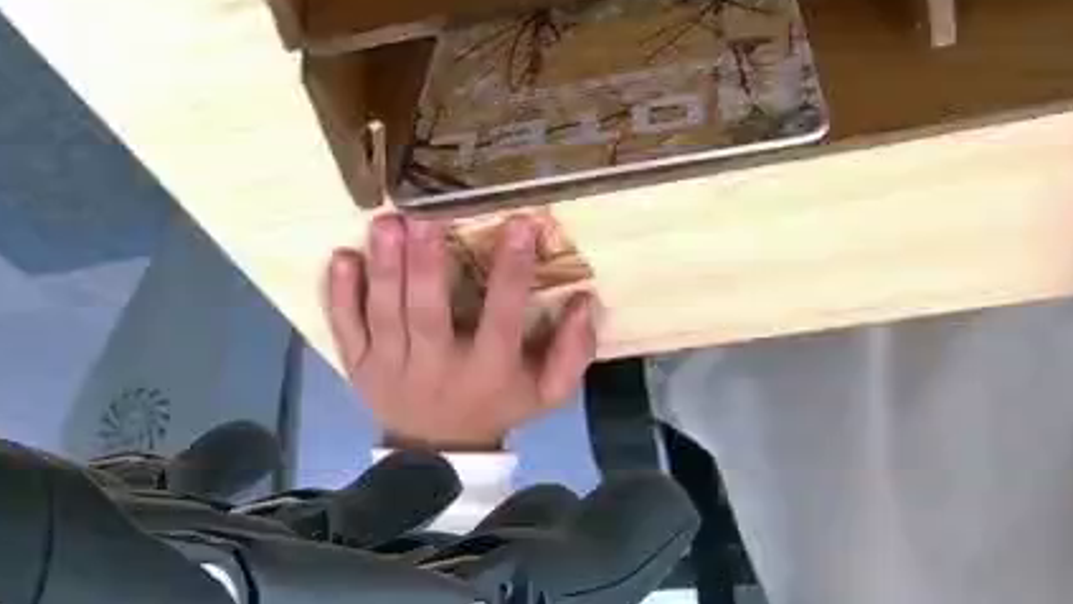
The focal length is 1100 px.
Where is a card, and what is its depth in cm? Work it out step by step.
Position in the image: (612, 82)
Endpoints: (414, 121), (810, 48)
Apparent span = sqrt((810 - 414)^2 + (121 - 48)^2) = 403 px
Real span: about 5.5 cm
Distance = focal length * real span / apparent span = 1100 * 5.5 / 403 = 15.0 cm
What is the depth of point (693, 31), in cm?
15.9
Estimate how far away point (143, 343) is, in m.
1.31
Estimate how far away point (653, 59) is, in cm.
15.5
